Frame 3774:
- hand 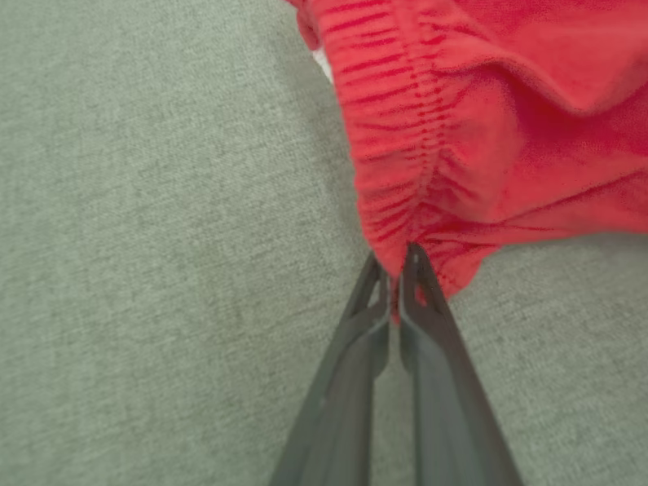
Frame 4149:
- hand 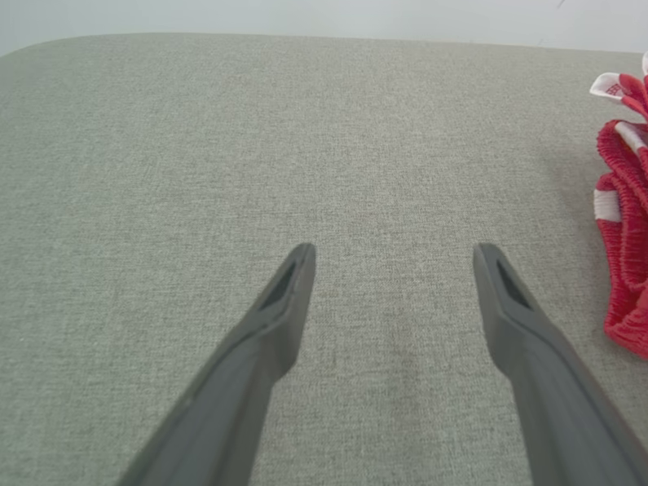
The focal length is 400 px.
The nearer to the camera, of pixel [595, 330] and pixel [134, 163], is pixel [595, 330].
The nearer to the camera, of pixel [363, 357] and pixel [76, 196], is pixel [363, 357].
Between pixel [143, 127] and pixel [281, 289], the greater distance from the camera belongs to pixel [143, 127].
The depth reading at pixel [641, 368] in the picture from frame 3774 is 87 millimetres.
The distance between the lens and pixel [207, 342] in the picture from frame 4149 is 173 millimetres.
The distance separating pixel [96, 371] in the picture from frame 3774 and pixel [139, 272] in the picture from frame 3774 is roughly 26 millimetres.
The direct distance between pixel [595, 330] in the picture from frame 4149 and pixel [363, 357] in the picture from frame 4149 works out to 103 millimetres.
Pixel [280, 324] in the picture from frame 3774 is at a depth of 105 millimetres.
